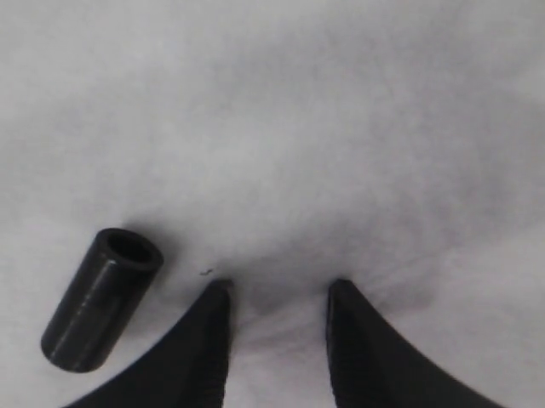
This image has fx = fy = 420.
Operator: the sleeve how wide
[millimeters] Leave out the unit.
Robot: 16
